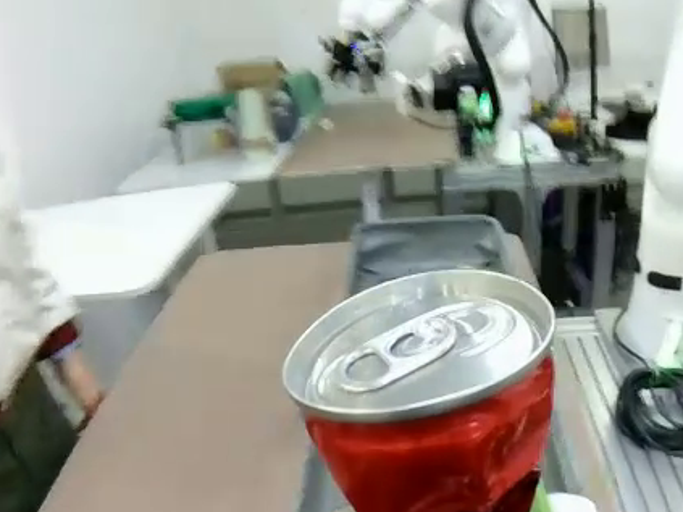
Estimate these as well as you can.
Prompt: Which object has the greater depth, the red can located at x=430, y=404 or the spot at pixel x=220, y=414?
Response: The spot at pixel x=220, y=414

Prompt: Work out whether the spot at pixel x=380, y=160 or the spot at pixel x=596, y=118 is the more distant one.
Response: The spot at pixel x=596, y=118

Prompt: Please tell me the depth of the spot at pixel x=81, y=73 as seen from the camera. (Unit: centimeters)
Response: 224 cm

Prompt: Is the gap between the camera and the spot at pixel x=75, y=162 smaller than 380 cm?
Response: Yes

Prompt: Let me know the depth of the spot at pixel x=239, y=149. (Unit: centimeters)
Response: 215 cm

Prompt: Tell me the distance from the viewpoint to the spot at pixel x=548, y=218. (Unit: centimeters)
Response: 230 cm

